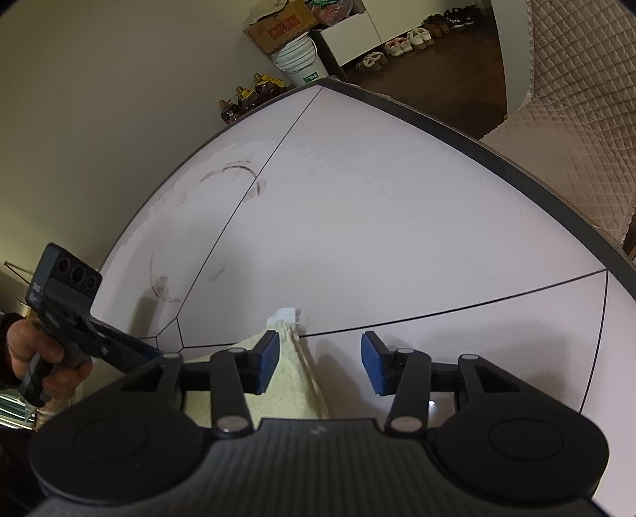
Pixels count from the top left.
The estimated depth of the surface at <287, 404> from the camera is 201 mm.
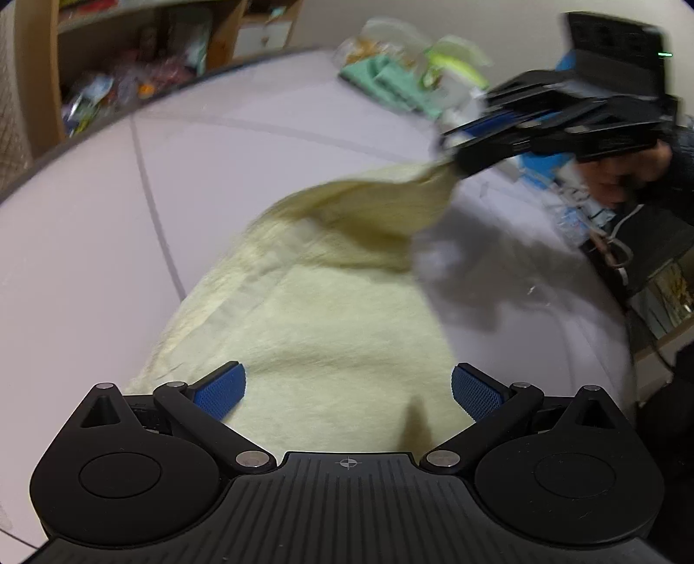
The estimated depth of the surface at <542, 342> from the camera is 263 mm.
